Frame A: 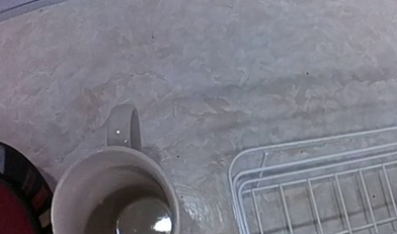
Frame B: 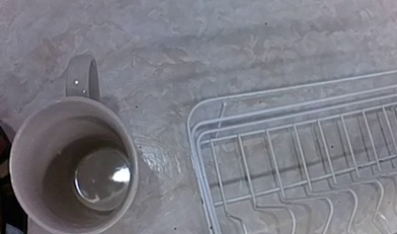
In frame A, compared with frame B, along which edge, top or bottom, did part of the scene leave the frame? bottom
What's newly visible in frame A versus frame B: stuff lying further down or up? up
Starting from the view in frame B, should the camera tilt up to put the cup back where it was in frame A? yes
